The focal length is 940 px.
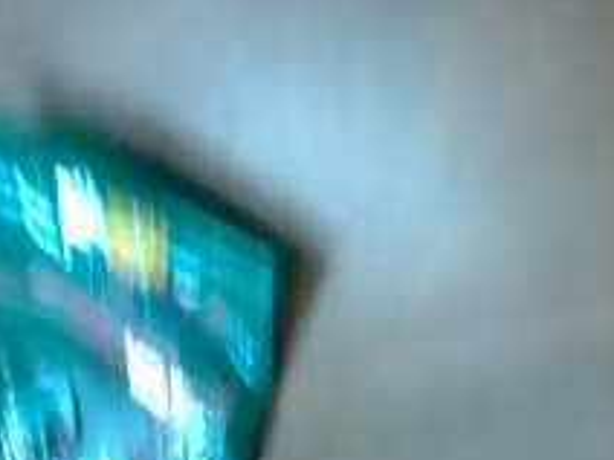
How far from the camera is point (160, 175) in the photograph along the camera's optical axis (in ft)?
1.057

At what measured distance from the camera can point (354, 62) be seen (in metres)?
0.270

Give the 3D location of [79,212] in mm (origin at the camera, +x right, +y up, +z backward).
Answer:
(-73, 5, -319)

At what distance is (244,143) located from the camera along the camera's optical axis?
30.0cm

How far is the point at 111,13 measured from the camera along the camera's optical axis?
1.050 ft

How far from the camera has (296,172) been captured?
0.291m

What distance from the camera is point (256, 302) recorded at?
0.299 metres

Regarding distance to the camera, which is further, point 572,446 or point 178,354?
point 178,354

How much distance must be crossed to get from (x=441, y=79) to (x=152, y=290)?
0.120 metres

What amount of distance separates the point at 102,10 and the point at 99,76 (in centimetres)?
2.2

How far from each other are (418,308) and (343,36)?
0.264 feet

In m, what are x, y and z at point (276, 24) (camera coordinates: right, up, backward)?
(-0.008, 0.059, -0.282)

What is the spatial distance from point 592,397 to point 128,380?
0.166 m

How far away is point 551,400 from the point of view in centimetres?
25.6

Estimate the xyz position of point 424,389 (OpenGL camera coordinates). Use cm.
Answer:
(3.6, -4.9, -28.1)

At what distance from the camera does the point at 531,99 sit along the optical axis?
0.241 m

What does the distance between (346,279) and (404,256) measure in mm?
23

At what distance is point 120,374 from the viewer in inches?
13.34

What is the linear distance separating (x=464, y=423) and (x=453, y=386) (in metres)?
0.012
